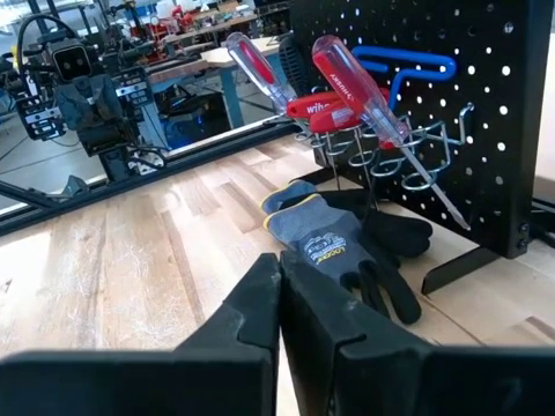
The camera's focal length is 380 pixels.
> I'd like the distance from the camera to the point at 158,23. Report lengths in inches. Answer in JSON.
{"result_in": 150.9}
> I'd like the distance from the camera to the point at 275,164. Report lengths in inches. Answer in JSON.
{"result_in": 25.6}
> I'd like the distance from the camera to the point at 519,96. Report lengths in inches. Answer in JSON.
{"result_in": 10.3}
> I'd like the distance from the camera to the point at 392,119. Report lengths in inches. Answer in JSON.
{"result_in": 11.4}
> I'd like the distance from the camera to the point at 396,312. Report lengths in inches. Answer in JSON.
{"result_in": 11.5}
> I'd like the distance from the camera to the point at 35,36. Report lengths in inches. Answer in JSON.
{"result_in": 21.1}
